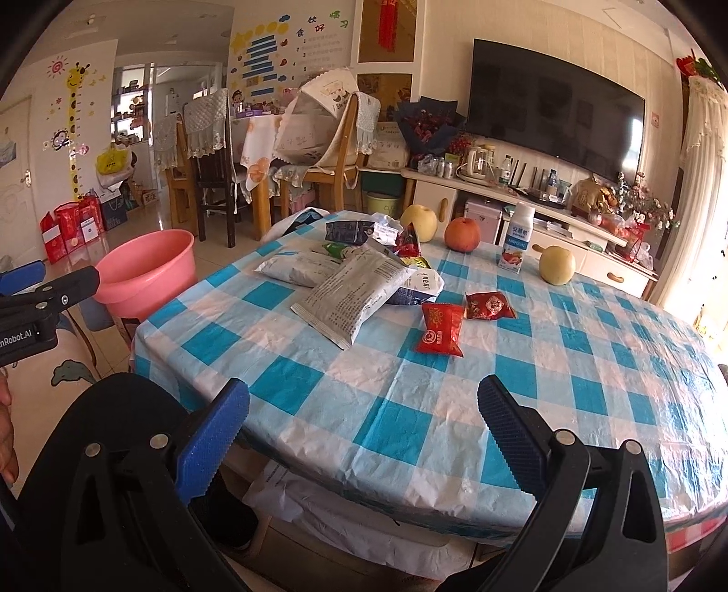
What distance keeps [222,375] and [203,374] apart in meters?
0.022

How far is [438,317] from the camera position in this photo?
0.318 meters

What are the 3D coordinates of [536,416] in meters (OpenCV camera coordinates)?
(0.055, 0.037, 0.073)

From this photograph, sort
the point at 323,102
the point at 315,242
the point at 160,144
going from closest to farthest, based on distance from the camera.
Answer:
the point at 315,242 → the point at 323,102 → the point at 160,144

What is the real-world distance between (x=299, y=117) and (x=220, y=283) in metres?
1.382

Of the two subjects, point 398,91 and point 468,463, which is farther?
point 398,91

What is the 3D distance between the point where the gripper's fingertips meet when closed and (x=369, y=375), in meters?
0.149

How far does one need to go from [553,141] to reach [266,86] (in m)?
2.335

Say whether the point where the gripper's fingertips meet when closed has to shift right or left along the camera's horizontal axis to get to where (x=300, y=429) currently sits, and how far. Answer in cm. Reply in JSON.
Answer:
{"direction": "left", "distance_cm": 5.6}

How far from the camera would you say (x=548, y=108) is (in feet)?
3.690

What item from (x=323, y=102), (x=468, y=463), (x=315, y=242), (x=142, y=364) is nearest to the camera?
(x=468, y=463)

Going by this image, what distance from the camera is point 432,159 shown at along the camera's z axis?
1.443m

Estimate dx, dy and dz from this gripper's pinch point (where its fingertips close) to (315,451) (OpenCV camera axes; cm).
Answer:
(-4.1, 8.3, 6.9)

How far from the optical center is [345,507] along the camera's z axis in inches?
15.87

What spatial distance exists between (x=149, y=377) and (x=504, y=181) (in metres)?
1.858

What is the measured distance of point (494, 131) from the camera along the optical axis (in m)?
1.368

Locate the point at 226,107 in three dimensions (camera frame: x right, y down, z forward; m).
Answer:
(-0.699, -0.972, 1.024)

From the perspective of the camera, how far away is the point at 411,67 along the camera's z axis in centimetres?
136.8

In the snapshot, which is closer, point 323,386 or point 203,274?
point 323,386

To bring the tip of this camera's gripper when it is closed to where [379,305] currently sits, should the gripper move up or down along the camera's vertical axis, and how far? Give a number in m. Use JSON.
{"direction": "up", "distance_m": 0.032}

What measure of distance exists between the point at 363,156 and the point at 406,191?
415 mm

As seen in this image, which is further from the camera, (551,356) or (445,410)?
(551,356)

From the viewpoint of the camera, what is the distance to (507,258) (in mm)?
497

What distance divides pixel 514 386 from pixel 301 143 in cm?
167.0

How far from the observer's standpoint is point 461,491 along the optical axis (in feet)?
0.562

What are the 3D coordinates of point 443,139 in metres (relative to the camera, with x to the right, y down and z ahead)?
(0.457, -0.959, 1.415)

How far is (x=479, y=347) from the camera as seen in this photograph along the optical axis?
0.316 meters
